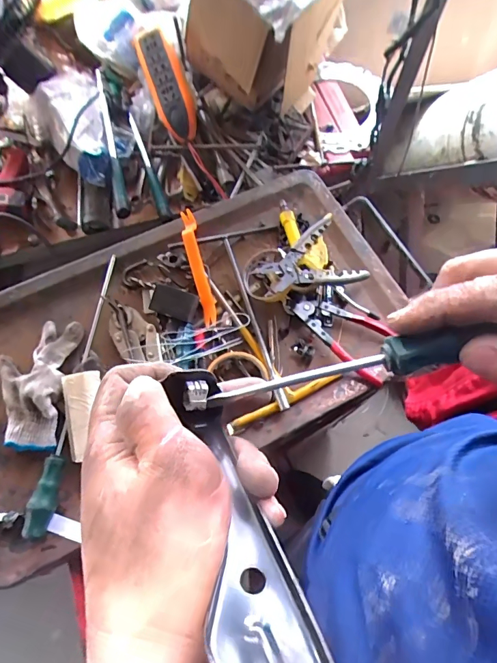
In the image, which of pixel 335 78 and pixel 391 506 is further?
pixel 335 78

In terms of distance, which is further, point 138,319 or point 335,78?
point 335,78

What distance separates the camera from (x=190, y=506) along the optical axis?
0.156 metres

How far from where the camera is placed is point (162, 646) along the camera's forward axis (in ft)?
0.457

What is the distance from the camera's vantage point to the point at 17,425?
54.6 cm

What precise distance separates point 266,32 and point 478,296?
711mm

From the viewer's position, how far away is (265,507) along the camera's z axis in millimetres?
185

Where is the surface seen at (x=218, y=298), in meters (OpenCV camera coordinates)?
(-0.046, -0.052, 0.633)

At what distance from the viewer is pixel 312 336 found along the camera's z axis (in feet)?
1.998

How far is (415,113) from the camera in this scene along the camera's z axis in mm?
981

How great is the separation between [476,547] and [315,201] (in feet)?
1.961

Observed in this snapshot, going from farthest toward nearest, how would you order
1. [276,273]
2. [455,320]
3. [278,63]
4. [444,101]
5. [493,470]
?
[444,101], [278,63], [276,273], [493,470], [455,320]

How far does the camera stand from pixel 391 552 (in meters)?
0.236

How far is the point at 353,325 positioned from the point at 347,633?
431mm

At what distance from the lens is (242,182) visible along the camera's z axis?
0.852 metres

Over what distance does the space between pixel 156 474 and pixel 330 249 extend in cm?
55.5

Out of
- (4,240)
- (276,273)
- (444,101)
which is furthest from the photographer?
(444,101)

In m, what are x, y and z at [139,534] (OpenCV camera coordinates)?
(-0.040, 0.074, 0.150)

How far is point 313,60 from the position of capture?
2.674ft

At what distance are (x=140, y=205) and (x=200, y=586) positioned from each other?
2.708 feet

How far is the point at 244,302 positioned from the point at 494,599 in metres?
0.502

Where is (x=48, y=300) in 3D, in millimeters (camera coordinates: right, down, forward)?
(-307, -48, 634)

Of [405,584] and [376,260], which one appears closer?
[405,584]
